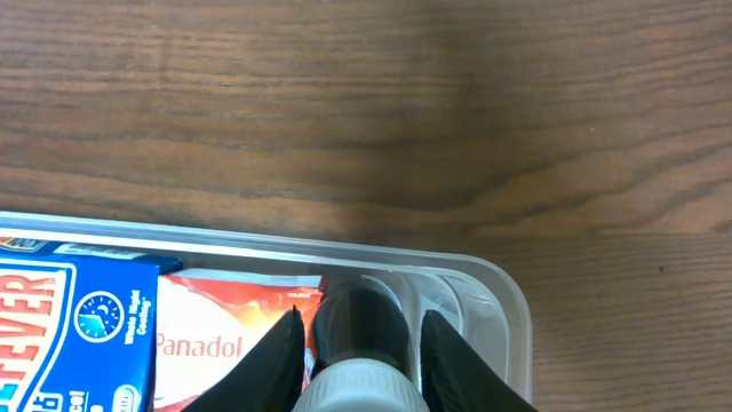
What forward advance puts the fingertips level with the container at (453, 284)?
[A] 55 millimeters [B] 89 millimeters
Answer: B
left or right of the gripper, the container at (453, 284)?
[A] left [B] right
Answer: B
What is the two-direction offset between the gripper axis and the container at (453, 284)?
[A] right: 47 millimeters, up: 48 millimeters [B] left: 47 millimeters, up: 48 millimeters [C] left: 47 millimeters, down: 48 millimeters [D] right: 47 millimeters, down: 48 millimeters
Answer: D
